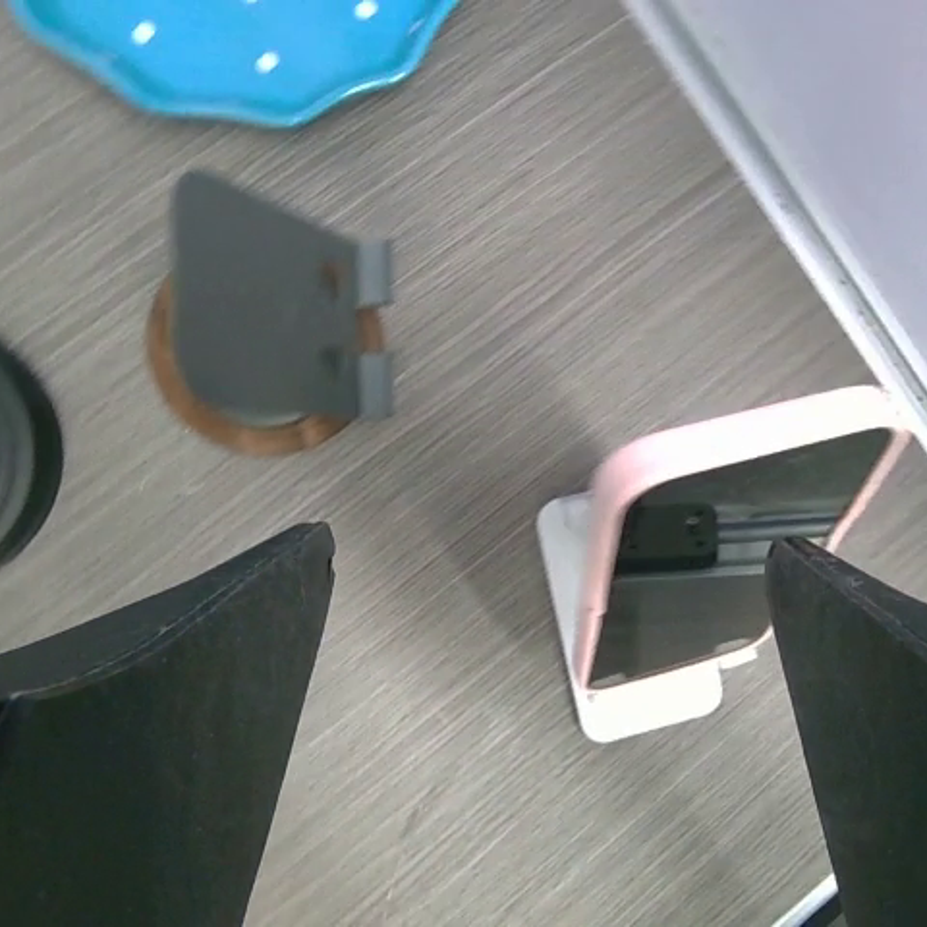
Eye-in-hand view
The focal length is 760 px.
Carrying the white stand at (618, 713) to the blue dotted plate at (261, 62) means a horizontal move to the left in the frame.
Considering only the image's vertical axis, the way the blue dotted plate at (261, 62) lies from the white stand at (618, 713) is up.
